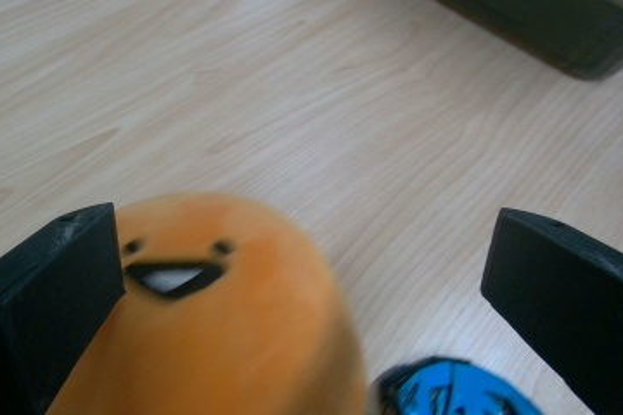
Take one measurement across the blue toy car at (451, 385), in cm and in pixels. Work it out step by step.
True span ~ 5.8 cm
Edges: (378, 385), (511, 385)
Span in the image = 511 - 378 = 133 px
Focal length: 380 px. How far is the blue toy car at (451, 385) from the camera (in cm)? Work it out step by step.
Depth = focal length * true span / span in the image = 380 * 5.8 / 133 = 16.6 cm
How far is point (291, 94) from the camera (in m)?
0.268
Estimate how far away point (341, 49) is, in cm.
29.4
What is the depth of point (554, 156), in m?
0.250
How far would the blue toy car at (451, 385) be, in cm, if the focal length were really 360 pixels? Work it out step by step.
Depth = focal length * true span / span in the image = 360 * 5.8 / 133 = 15.7 cm
